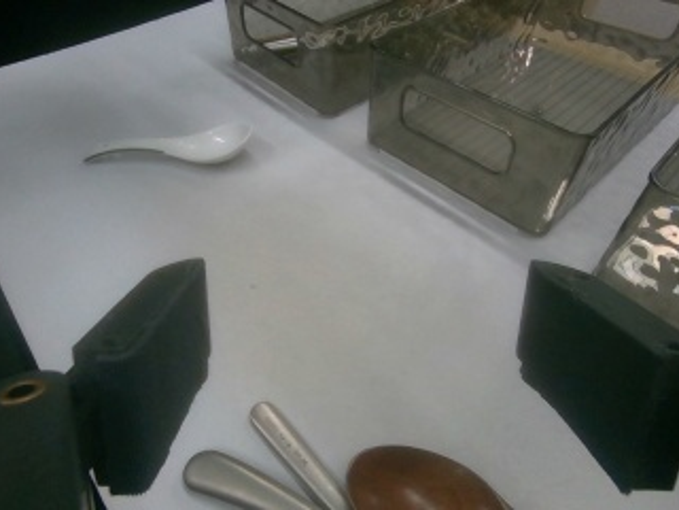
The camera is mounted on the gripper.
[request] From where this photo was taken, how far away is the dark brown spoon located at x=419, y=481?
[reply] Approximately 185 mm.
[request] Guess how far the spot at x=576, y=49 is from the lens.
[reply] Approximately 447 mm.
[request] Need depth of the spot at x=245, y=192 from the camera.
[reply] Approximately 326 mm.
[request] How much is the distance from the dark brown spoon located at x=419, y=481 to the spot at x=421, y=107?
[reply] Approximately 223 mm.
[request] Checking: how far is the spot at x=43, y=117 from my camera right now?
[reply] Approximately 388 mm.
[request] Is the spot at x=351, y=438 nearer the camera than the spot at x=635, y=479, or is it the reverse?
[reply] The spot at x=635, y=479.
